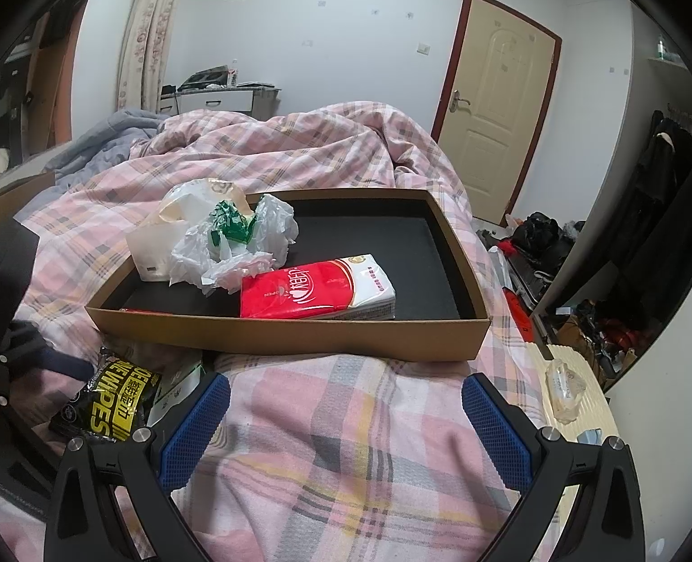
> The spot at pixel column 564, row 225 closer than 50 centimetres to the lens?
No
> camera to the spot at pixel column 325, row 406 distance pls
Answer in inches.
It's about 3.9 inches away.
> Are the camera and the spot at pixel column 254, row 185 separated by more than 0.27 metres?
Yes
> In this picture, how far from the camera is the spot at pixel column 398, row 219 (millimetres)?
The spot at pixel column 398, row 219 sits about 276 millimetres away.
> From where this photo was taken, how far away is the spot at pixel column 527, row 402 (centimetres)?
The spot at pixel column 527, row 402 sits about 17.6 centimetres away.
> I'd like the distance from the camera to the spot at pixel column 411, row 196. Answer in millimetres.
The depth is 283 millimetres.
